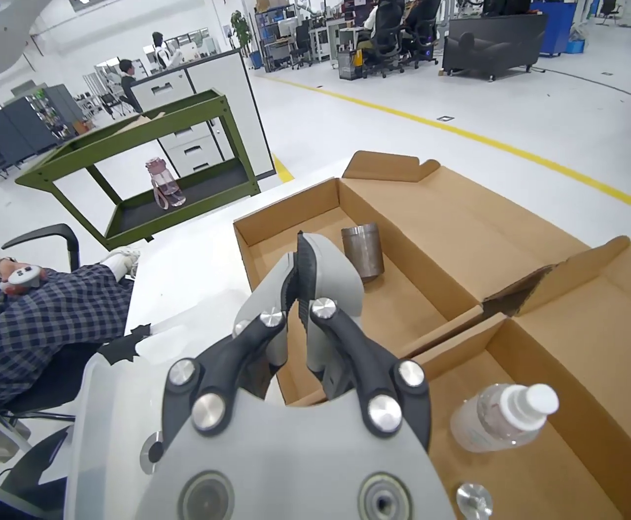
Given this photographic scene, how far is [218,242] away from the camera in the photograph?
0.510 metres

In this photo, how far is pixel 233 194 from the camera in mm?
969

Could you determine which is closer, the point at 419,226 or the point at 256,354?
the point at 256,354

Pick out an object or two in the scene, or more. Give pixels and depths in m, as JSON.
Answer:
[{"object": "checked shirt", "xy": [54, 314], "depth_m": 0.416}, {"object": "small white bottle", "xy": [500, 419], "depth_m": 0.134}, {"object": "grey metal cylinder", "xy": [363, 250], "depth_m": 0.322}]

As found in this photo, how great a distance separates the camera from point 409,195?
41.6cm

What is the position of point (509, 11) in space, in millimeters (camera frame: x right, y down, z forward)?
(2366, -2758, 2319)

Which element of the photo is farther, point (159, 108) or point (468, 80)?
point (468, 80)

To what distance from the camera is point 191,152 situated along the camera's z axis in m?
1.688

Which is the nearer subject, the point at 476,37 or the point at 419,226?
the point at 419,226

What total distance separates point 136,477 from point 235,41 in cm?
697.3

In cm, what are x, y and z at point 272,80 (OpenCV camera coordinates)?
(-71.0, -372.9, 505.6)

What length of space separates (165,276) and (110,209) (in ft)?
7.726

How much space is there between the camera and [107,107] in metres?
4.564

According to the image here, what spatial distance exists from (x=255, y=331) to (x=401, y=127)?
254.9cm

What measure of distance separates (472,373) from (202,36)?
6.918 meters

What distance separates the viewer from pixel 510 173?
135.7 centimetres

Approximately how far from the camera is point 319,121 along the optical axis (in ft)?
8.817

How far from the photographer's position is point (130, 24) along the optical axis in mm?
4300
